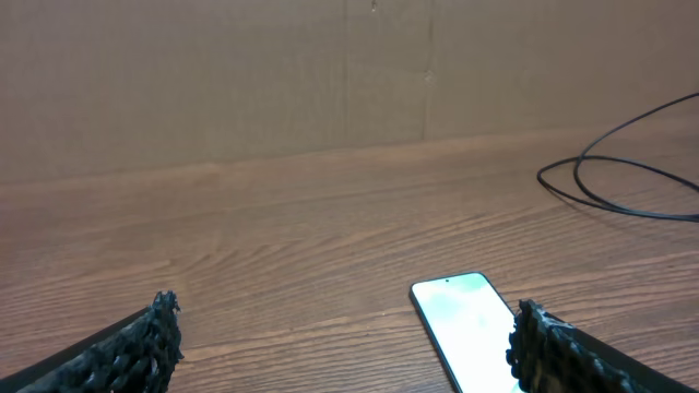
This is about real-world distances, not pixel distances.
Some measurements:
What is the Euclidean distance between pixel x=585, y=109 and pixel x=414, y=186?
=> My estimate is 46.1 cm.
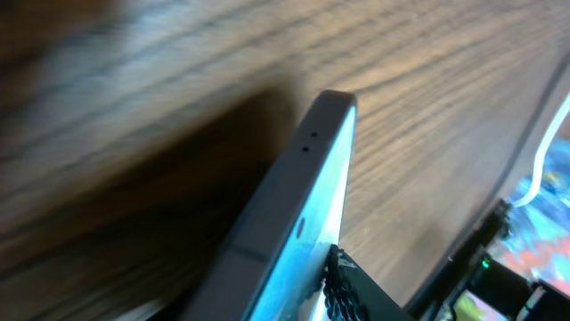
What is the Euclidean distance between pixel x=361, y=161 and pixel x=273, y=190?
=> My estimate is 7.1 cm.
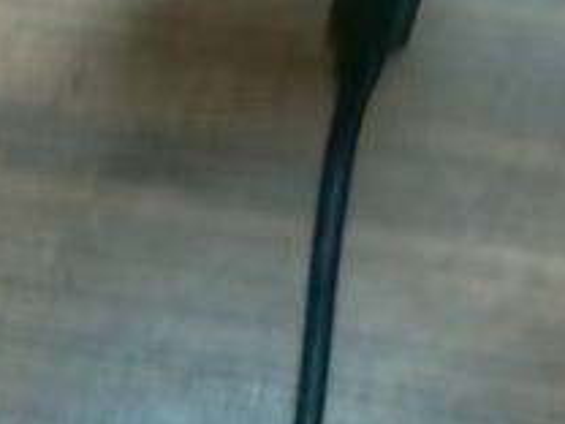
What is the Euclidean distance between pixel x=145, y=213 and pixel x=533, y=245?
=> My estimate is 6.3 cm.
